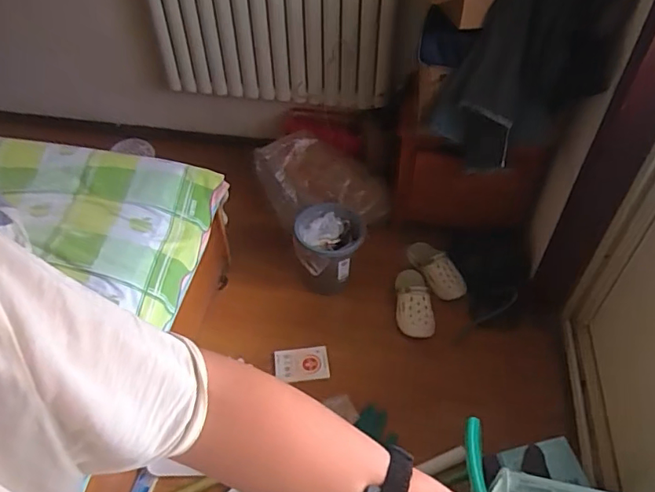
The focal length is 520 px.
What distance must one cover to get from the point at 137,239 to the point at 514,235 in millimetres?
1215

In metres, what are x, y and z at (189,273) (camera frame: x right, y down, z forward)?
(-0.395, 0.078, 1.494)

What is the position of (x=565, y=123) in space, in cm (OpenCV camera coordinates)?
(65.5, -33.7, 143.6)

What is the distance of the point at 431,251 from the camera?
197.0 cm

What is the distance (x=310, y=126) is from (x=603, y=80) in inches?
45.20

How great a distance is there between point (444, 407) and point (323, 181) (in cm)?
96.5

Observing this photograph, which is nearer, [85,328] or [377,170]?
[85,328]

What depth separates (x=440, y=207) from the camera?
75.06 inches

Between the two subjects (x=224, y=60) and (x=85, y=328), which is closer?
(x=85, y=328)

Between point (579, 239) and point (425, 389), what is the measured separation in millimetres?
697

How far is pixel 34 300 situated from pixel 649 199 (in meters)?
1.475

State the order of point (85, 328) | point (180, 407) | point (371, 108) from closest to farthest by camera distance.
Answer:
point (85, 328) → point (180, 407) → point (371, 108)

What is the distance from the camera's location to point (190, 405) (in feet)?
1.155

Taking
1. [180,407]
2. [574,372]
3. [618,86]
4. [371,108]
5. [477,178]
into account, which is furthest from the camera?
[371,108]

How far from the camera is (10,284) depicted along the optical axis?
27.2 cm

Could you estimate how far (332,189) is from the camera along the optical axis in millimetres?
2080

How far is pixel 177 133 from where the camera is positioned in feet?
7.680

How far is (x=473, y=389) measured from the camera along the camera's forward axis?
1623 millimetres

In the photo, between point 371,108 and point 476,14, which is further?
point 371,108

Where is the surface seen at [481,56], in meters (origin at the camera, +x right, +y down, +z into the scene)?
(0.451, -0.558, 1.532)

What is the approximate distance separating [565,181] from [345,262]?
2.368 feet

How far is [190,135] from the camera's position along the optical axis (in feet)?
7.630

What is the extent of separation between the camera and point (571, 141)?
57.21 inches
